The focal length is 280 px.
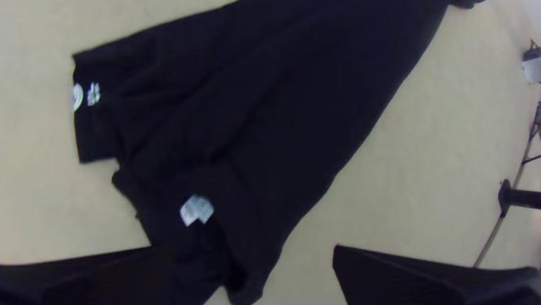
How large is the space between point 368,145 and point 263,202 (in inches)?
5.00

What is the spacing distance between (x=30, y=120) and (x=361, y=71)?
0.341m

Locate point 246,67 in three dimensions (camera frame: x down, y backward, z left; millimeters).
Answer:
(-75, -236, 20)

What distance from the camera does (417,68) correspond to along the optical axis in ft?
0.994

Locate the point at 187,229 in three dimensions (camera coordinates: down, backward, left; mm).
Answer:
(63, -217, 70)

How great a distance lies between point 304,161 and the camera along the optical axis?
0.826ft

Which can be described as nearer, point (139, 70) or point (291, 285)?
point (139, 70)

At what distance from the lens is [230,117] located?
9.15 inches

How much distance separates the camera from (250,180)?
0.235 m

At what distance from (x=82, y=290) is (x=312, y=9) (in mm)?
287

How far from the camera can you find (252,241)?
0.764 feet

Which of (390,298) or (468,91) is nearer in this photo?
(390,298)

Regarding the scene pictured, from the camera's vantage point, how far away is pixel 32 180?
195 millimetres

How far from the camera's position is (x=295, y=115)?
0.250 m

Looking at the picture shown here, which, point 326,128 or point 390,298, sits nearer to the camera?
point 390,298

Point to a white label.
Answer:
(195,209)

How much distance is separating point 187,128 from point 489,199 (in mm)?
442

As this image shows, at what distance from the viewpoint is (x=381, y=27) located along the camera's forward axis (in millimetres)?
275
